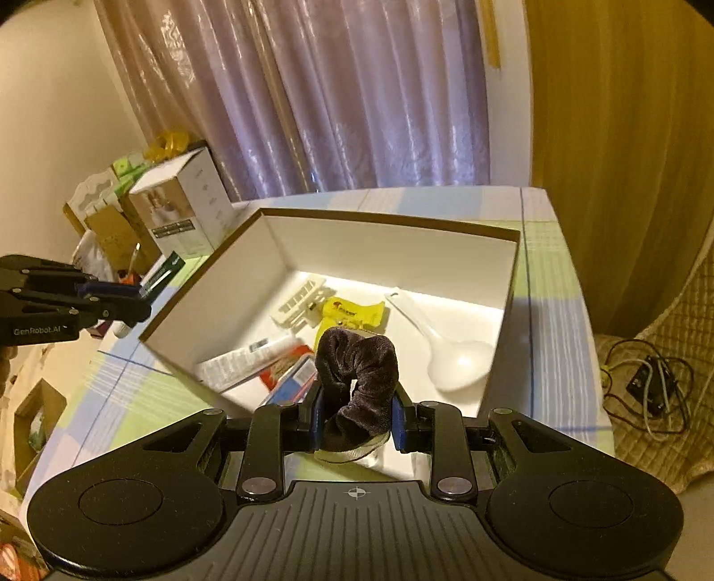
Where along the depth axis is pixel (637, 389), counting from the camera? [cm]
51.9 cm
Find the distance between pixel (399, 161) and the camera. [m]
1.445 m
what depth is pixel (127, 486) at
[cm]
4.8 cm
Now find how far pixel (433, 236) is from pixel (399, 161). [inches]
49.9 in
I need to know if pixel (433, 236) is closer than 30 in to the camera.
Yep
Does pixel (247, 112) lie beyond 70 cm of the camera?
Yep
